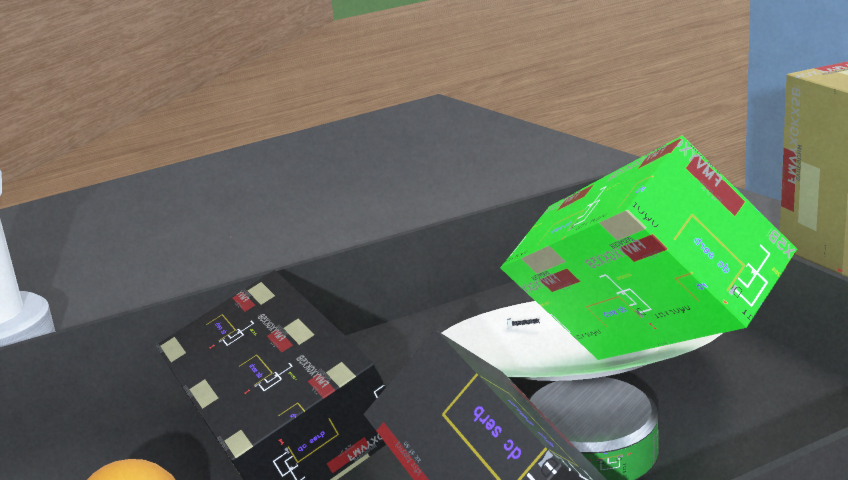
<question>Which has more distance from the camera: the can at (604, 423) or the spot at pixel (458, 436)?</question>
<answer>The can at (604, 423).</answer>
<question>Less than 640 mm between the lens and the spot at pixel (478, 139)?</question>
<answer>No</answer>
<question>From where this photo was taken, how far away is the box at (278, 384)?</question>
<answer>That's 659 mm.</answer>
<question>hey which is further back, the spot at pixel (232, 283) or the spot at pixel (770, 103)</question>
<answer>The spot at pixel (770, 103), I'd say.</answer>
